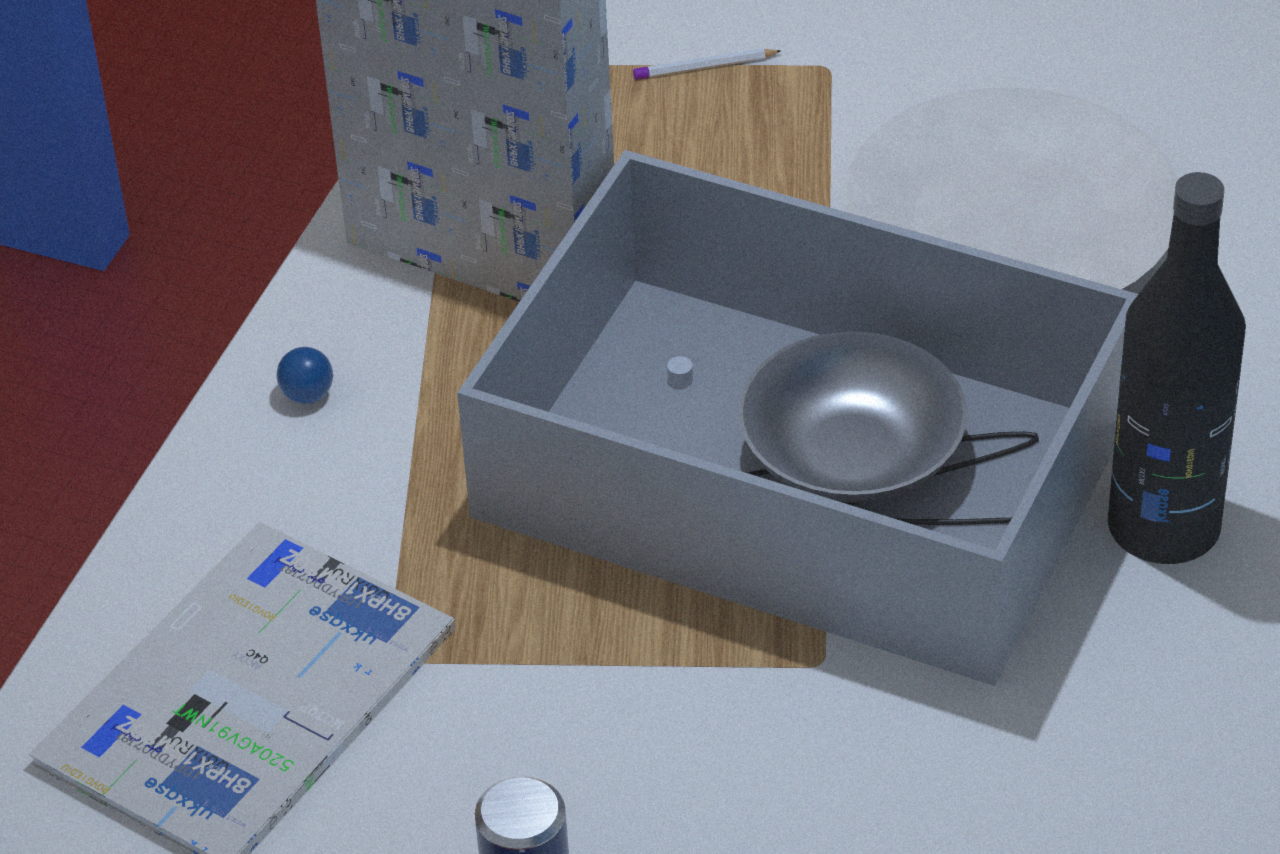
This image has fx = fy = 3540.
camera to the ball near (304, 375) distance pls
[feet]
Depth: 8.1ft.
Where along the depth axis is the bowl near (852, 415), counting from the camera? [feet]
About 8.0ft.
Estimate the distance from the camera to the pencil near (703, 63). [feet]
About 8.9ft from the camera.
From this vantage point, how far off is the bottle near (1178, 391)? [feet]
Maybe 7.3ft.
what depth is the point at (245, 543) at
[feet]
It's about 7.8ft away.
